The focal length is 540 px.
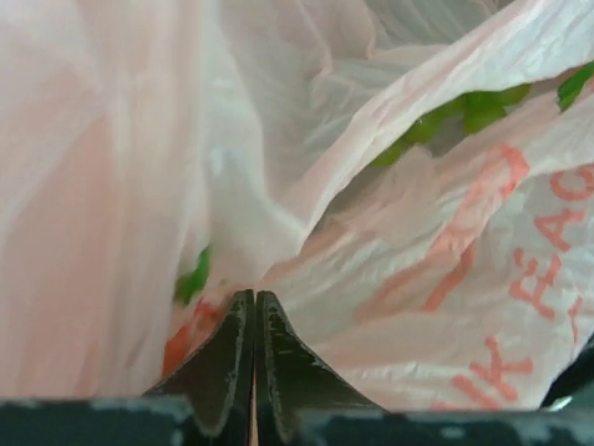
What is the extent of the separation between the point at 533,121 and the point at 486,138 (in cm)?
1.5

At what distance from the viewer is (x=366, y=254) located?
6.75 inches

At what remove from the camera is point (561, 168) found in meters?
0.174

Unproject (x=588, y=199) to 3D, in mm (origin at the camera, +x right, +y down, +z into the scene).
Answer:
(94, -7, 180)

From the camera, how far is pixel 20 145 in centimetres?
15.4

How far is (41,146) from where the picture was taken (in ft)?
0.510

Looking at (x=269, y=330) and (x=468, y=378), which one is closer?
(x=269, y=330)

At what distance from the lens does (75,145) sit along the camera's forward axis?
157mm

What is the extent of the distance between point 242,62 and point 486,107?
8.0cm

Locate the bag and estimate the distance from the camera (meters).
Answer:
(425, 249), 0.174 meters

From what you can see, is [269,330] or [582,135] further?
[582,135]

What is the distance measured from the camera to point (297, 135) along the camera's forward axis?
7.05 inches

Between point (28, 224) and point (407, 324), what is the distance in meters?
0.122

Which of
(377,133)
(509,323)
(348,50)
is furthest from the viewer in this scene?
(348,50)

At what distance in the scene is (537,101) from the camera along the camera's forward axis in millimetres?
177

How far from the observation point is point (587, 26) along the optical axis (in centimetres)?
15.6

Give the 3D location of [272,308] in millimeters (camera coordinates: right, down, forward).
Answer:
(-6, 21, 130)

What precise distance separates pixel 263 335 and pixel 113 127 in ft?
0.282
